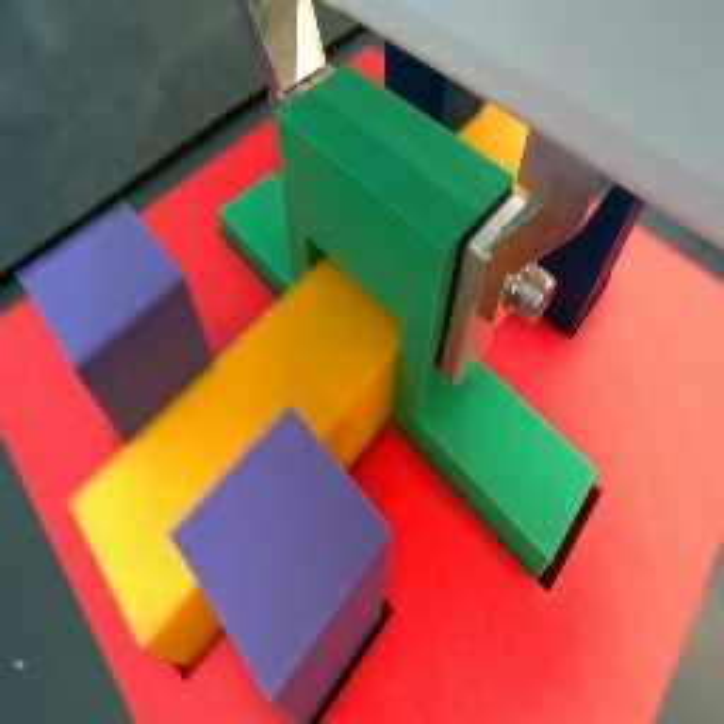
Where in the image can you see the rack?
I don't see a rack.
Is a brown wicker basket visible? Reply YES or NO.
NO
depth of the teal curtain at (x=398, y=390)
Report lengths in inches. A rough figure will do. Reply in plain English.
The camera can't see the teal curtain from here.
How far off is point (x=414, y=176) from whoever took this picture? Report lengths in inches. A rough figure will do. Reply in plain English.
As far as I can tell, point (x=414, y=176) is 4 in from the camera.
